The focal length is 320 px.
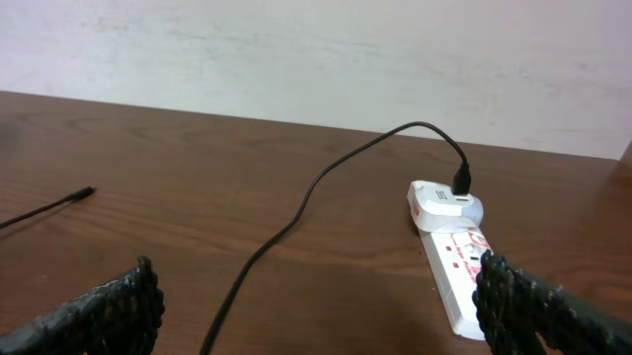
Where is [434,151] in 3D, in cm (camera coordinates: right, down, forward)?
(21.3, -4.3, 56.2)

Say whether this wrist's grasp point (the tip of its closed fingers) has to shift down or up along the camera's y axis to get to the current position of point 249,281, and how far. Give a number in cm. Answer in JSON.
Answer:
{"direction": "down", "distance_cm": 6.2}

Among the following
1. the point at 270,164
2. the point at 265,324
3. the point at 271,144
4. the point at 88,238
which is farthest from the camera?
the point at 271,144

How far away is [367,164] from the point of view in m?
0.505

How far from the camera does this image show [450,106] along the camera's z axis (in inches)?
23.00

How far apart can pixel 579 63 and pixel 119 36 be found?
78.8 cm

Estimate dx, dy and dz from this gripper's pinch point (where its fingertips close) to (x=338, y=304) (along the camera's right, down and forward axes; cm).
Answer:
(2.2, 7.8, 18.6)

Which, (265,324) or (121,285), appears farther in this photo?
(265,324)

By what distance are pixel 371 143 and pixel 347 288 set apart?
0.313m

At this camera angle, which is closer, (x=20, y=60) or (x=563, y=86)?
(x=563, y=86)

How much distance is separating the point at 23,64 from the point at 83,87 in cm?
10.9

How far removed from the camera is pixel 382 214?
1.301 ft

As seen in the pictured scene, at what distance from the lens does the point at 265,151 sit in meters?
0.515

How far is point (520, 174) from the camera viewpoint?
0.525 meters

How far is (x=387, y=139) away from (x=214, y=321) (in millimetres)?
438

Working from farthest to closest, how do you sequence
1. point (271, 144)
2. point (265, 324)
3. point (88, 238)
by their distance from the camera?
point (271, 144) > point (88, 238) > point (265, 324)

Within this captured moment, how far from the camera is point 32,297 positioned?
26.4 centimetres

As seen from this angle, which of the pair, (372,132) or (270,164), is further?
(372,132)

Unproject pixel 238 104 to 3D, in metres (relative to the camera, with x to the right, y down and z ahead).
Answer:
(-0.141, -0.137, 0.608)

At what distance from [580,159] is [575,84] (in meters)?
0.143

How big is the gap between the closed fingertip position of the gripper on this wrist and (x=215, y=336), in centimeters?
19.1

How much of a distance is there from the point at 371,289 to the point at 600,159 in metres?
0.596

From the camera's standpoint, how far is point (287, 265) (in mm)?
314

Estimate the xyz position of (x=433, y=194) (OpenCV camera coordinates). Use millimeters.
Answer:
(127, 20, 339)

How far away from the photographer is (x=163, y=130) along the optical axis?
55.1cm

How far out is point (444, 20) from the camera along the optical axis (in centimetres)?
51.3

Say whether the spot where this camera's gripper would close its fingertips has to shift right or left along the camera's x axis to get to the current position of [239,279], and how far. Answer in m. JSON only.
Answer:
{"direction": "left", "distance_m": 0.068}
